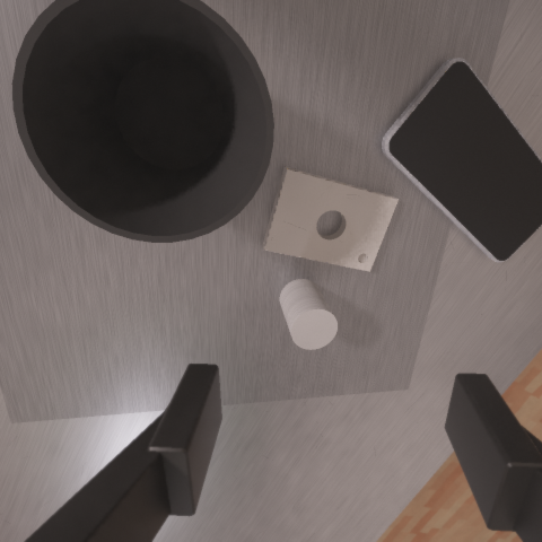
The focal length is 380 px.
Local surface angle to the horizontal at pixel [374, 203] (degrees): 0
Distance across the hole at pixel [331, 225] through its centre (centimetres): 2
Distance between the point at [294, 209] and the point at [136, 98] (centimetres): 11
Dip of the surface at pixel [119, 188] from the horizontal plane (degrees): 80
